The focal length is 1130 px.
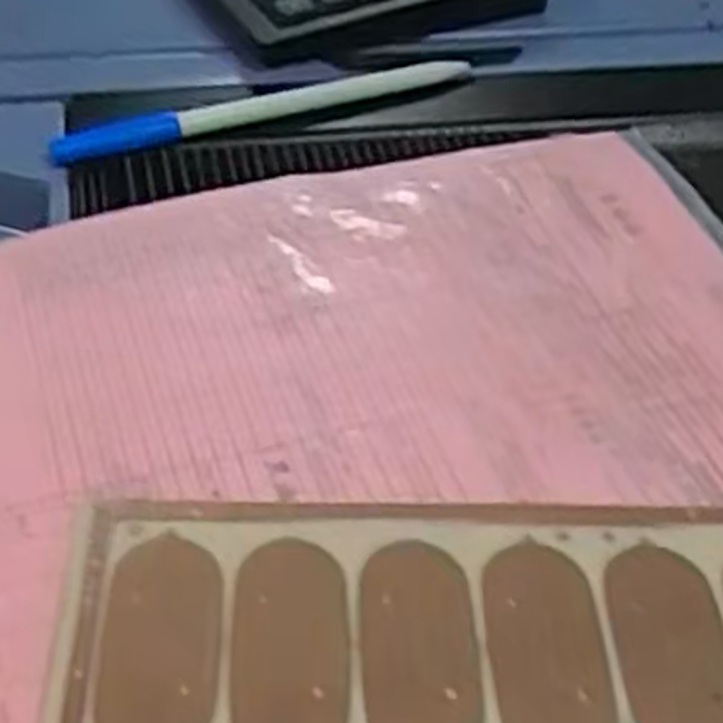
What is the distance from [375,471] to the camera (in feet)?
1.001

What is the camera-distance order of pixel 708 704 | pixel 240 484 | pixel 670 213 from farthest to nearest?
pixel 670 213 > pixel 240 484 > pixel 708 704

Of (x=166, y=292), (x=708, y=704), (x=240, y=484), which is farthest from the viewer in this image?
(x=166, y=292)

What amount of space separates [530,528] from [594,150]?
0.180 meters

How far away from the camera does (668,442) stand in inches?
12.70

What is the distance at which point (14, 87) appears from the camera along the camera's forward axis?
42.3 cm

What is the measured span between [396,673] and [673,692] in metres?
0.063

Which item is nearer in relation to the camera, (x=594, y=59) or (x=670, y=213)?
(x=670, y=213)

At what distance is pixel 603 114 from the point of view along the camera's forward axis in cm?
45.1

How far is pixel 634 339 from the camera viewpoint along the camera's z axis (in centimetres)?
34.6

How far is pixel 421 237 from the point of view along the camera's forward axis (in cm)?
37.3

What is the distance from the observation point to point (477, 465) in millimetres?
309

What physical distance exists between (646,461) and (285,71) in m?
0.225

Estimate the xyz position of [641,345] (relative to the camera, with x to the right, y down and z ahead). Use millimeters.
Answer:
(84, -5, 345)

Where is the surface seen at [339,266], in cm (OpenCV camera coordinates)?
(-0.7, -3.0, 36.0)

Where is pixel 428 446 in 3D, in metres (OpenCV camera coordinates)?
(0.018, 0.023, 0.312)

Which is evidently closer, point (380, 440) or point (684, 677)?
point (684, 677)

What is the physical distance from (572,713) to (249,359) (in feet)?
0.436

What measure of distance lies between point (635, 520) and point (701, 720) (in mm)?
57

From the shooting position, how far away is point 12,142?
40.4cm

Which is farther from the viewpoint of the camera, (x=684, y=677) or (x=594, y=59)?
(x=594, y=59)

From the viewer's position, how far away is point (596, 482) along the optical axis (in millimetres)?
310
